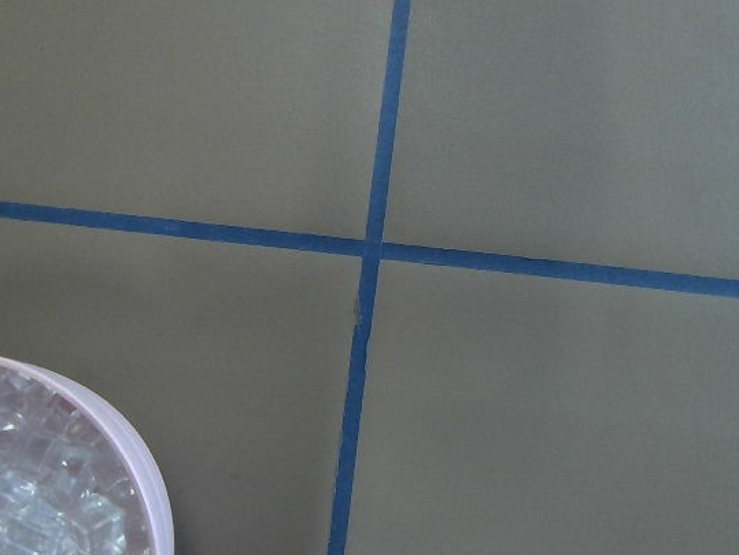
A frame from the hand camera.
> I'd like the distance from the camera to point (174,171). No need to be exact.
38 centimetres
> What's the distance to point (406,254) from the camera position? No need to be exact.
37 centimetres
> Camera-to-point (296,526) range? No need to be exact.
36 centimetres
> Where along the depth axis is point (462,171), counting from the camera? No need to be exact.
37 centimetres
> How far into the scene is point (244,510), counting from the camera? No need to be exact.
37 centimetres
